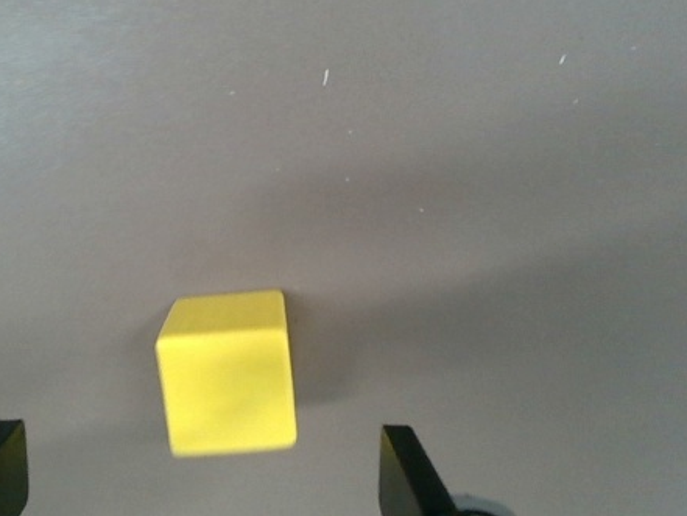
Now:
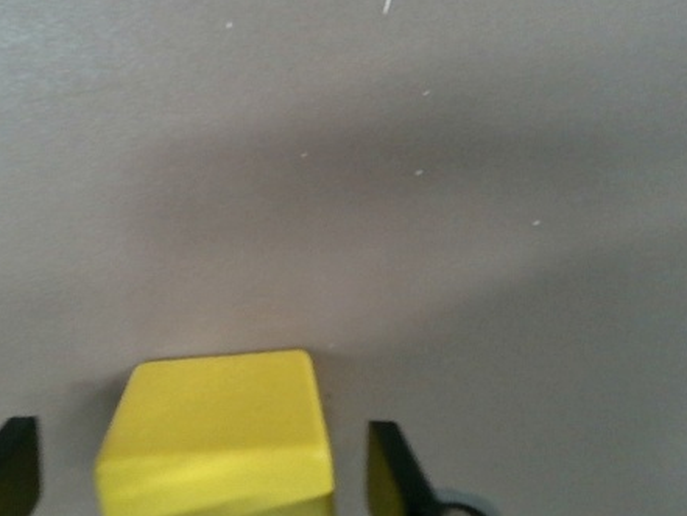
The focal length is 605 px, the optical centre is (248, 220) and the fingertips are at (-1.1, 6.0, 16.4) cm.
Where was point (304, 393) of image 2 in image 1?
[277, 308]
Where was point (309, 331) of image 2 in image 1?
[283, 280]
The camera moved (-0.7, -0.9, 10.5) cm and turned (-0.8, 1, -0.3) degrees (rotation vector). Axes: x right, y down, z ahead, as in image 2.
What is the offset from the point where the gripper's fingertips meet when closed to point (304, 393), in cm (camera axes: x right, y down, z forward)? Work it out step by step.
Same point in image 1: (277, 308)
Lens distortion: small
With the camera's turn undone = (277, 308) rotated by (0.8, -1, 0.3) degrees = (266, 299)
Disparity in y = 299 − 393 = -94 px
Pixels from centre = 299 − 220 = 79 px
Depth = (focal length × move down − pixels from centre × move ahead) / disparity = (605 × (-0.9) − 79 × 10.5) / (-94) = (-544.5 − 829.5) / (-94) = -1374 / (-94) = 14.6 cm
Right of the camera = (x − centre x) × depth / focal length = (304 − 248) × 14.6 / 605 = 1.4 cm
Down from the camera = (y − centre y) × depth / focal length = (393 − 220) × 14.6 / 605 = 4.2 cm
From the fingertips = (right, down, depth) − fingertips = (1.4, 4.2, 14.6) − (-1.1, 6.0, 16.4) = (2.5, -1.8, -1.8) cm
Is that point where the fingertips would close? no
